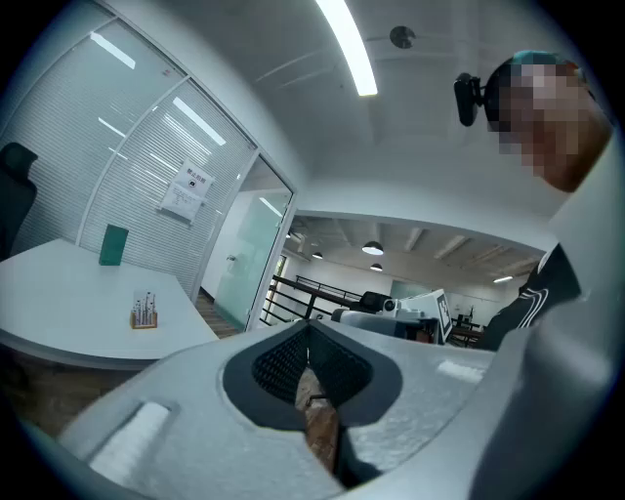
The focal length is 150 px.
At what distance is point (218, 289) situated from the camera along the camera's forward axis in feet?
8.271

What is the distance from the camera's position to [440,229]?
1540 millimetres

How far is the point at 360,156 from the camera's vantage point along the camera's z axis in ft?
7.551

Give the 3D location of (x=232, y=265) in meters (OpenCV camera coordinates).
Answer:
(-1.430, 0.313, 2.522)

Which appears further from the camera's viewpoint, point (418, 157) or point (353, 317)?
point (418, 157)

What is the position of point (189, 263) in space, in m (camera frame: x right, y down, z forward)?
(-1.156, 0.144, 1.179)

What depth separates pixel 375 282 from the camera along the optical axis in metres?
5.951

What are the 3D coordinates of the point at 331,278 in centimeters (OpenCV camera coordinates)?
(95.4, 140.5, 661.9)

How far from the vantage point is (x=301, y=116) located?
6.683 ft

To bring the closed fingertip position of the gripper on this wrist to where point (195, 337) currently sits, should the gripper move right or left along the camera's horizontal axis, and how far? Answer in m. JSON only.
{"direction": "left", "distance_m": 0.484}

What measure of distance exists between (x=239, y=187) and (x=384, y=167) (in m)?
2.143

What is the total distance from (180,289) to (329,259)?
625.9cm

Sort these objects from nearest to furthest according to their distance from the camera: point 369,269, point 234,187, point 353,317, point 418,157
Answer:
point 353,317
point 234,187
point 418,157
point 369,269

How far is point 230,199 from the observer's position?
1.457 meters

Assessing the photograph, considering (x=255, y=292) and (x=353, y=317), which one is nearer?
(x=353, y=317)

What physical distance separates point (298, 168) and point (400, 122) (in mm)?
1894

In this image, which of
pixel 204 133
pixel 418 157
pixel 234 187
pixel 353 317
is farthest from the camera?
pixel 418 157

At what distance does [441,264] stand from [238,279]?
24.747ft

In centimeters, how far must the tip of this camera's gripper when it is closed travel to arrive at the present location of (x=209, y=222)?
160.0

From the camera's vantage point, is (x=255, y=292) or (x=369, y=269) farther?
(x=369, y=269)

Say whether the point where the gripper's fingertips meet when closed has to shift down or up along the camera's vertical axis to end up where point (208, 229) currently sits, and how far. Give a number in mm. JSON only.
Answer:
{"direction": "up", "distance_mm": 247}

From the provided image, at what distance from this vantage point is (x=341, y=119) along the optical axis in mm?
1953

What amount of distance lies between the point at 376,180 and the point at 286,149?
146.2 centimetres

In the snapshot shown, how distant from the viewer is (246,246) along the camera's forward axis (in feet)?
8.186

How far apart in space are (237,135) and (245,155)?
25.5 cm

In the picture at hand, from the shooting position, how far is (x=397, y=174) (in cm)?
192.0

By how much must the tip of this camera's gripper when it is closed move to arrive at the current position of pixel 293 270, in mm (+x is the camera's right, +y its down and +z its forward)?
(-758, 942, 6231)
